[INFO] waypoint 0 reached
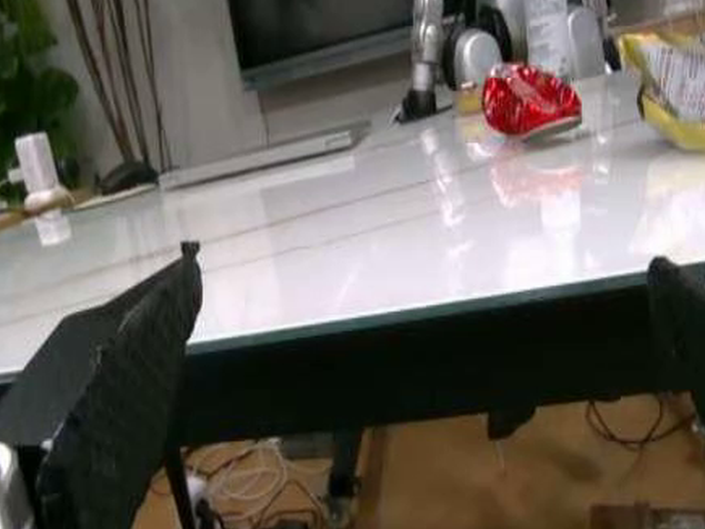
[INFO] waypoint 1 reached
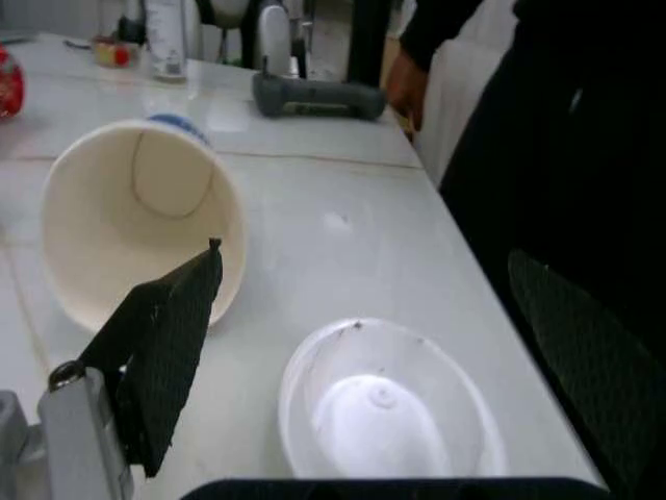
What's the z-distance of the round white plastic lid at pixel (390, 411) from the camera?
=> 0.16 m from the camera.
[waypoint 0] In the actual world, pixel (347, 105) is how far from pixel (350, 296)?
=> About 2.33 m apart.
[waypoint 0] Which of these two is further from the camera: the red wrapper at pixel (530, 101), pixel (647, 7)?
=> I'd go with pixel (647, 7).
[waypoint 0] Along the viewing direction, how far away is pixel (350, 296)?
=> That's 0.24 m.
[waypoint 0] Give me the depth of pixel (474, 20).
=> That's 1.07 m.
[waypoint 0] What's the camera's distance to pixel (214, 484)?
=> About 1.63 m from the camera.
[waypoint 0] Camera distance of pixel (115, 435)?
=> That's 0.08 m.
